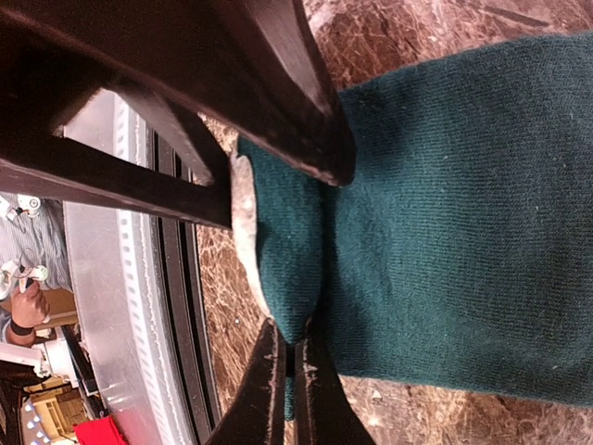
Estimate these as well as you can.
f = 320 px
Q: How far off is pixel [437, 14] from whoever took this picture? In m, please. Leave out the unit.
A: 0.066
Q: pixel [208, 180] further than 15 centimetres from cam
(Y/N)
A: N.
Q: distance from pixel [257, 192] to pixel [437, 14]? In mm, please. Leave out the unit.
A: 69
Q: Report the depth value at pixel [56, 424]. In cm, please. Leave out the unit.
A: 241.9
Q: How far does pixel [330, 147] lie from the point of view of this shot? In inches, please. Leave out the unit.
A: 2.6
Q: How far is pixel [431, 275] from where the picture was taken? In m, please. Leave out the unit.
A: 0.071
